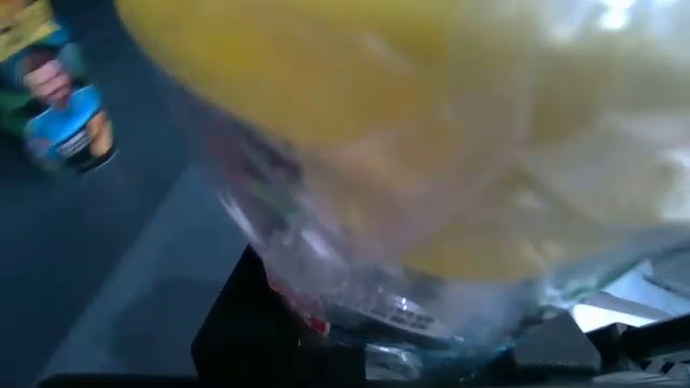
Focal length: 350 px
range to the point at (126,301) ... 25 cm
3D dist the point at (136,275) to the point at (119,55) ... 27 cm
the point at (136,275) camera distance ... 26 cm
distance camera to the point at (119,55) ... 40 cm
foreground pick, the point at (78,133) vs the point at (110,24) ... The point at (78,133)
